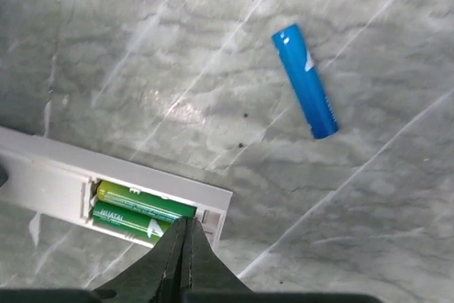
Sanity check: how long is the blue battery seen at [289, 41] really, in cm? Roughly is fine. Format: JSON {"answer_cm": 4}
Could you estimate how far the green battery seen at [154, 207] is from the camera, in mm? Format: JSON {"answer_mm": 158}
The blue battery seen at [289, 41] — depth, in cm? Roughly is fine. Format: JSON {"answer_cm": 13}
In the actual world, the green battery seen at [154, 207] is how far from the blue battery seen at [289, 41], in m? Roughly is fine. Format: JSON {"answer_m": 0.09}
